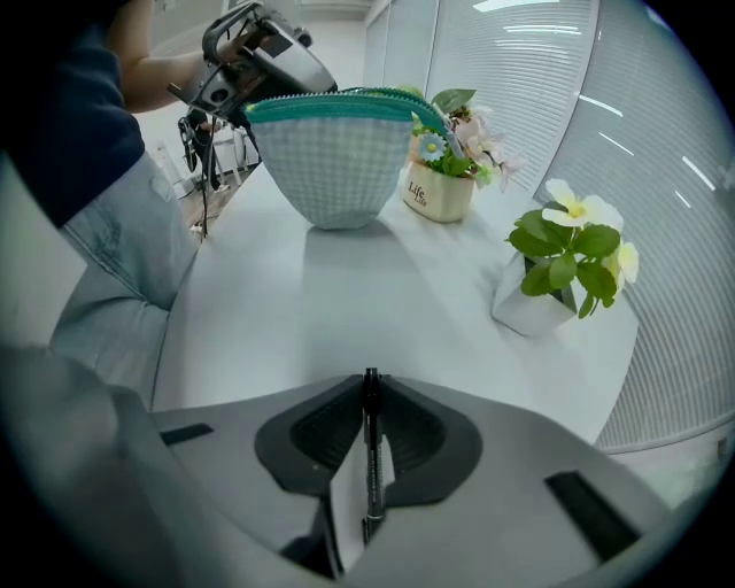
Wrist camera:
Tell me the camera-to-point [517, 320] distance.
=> roughly 5.8 inches
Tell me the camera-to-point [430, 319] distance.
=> roughly 6.6 inches
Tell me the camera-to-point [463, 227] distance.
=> roughly 10.8 inches
